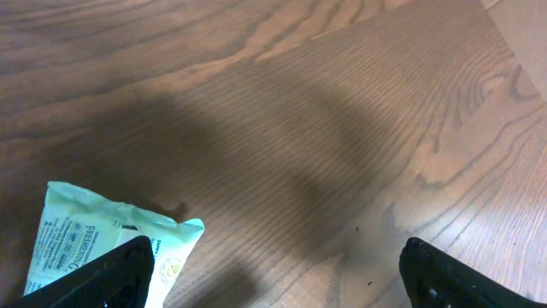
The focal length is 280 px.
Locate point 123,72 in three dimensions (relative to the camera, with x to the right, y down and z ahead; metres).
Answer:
(-0.107, -0.058, 0.193)

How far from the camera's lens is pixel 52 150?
164 millimetres

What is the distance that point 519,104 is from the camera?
45.0cm

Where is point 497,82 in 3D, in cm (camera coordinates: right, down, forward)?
(35.6, -11.5, 44.0)

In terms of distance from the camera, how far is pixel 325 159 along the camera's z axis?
24.8cm

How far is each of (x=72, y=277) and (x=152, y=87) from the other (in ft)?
0.521

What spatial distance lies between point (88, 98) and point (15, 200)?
0.071 metres

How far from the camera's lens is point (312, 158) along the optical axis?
0.242 m

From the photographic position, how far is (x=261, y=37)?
255 millimetres

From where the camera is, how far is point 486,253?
0.311m

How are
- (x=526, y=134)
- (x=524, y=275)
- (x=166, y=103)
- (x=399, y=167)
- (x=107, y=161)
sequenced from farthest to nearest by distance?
1. (x=526, y=134)
2. (x=524, y=275)
3. (x=399, y=167)
4. (x=166, y=103)
5. (x=107, y=161)

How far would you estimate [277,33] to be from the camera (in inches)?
10.38

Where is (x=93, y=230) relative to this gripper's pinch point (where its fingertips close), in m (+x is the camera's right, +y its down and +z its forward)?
(-0.086, 0.003, 0.037)

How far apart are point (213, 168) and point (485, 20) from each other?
0.558 m

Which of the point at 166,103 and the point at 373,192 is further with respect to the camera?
the point at 373,192

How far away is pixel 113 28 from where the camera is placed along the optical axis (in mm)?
198

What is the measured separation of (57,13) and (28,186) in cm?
11.8

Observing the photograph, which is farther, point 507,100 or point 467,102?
point 507,100

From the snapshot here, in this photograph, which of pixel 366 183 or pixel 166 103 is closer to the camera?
pixel 166 103

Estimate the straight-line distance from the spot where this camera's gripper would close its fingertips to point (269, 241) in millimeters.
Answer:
116

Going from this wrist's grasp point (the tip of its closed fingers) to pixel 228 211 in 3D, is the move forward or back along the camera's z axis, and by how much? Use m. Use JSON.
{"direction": "forward", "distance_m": 0.104}

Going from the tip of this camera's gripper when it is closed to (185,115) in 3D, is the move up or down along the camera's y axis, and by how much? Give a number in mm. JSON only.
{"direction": "up", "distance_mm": 62}

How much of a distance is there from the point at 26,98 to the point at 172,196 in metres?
0.104

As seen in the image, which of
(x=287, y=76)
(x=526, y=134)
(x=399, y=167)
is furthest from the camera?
(x=526, y=134)

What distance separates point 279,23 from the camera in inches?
10.58

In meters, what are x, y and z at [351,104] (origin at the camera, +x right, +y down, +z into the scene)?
(0.077, -0.050, 0.281)

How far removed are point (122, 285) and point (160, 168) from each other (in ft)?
0.375
